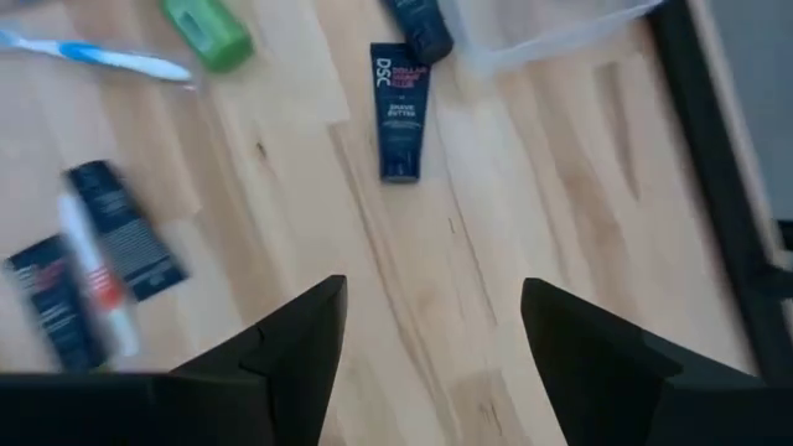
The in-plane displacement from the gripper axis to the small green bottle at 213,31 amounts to 135 millimeters to the left and 83 millimeters up.
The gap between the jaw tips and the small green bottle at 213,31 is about 256 millimeters.
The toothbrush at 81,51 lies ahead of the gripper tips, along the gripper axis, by 211 millimeters.
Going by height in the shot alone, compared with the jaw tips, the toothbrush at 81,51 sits higher.
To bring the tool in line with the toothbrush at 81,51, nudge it left.
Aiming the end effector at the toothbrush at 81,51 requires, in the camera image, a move up.
